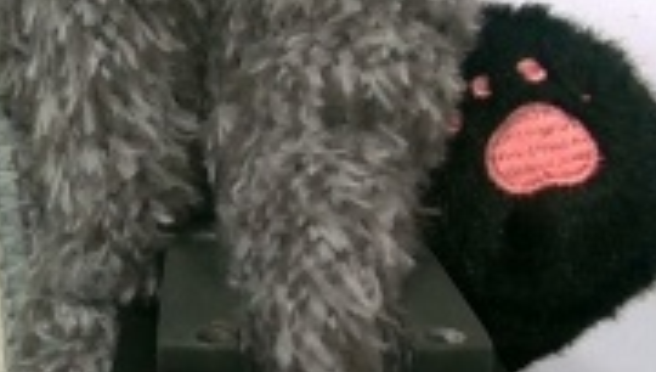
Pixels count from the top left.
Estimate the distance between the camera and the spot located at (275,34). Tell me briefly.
Roughly 0.091 metres.
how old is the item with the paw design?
Can't tell its age from a photo.
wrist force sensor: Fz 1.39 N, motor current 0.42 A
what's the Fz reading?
Fz reads 1.39 N.
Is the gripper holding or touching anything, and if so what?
Possibly something grey and fuzzy, but unclear
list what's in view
shaggy grey material, dark block-like part, black fuzzy item with pink paw print, pale background
